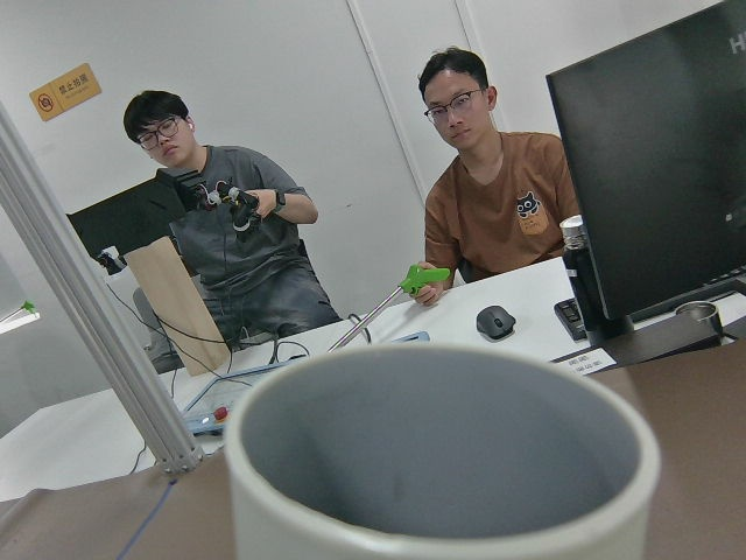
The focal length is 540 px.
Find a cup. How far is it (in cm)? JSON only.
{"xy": [413, 452], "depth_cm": 15.0}
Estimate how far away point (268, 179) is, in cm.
183.0
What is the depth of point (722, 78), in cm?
61.6
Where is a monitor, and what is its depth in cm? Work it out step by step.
Pixel: (651, 110)
Edge pixels: (645, 35), (705, 281)
Apparent span = √((705 - 645)² + (281 - 35)²) = 253 px
Physical span ≈ 31.3 cm
Distance from the camera = focal length · physical span / apparent span = 540 · 31.3 / 253 = 66.8 cm
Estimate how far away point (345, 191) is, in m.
2.606
